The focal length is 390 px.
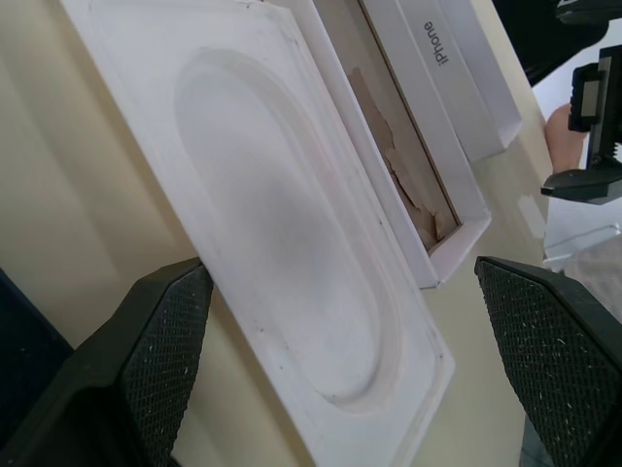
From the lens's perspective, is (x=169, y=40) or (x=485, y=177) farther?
(x=485, y=177)

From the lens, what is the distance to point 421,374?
0.157m

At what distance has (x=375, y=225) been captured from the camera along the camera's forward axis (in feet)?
0.534

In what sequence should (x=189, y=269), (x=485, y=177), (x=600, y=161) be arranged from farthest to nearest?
(x=485, y=177)
(x=600, y=161)
(x=189, y=269)

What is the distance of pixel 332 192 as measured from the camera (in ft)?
0.508

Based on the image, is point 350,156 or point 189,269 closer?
point 189,269

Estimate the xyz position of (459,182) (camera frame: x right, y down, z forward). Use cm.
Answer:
(9.5, -3.5, 24.7)

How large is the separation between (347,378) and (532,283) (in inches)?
2.77

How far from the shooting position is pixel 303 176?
0.146 metres

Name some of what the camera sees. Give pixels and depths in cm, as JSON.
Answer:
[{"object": "insert", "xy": [293, 225], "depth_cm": 13.2}]

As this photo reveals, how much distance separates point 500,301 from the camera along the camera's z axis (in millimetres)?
91

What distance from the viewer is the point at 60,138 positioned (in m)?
0.090

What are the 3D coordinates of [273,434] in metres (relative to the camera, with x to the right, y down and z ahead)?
(-0.010, 0.053, 0.102)

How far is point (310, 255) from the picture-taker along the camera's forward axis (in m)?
0.134

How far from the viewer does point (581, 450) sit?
2.40 inches

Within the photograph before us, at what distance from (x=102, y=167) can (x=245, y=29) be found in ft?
0.259

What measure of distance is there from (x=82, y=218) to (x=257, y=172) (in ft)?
0.179

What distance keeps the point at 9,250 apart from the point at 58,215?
0.012m
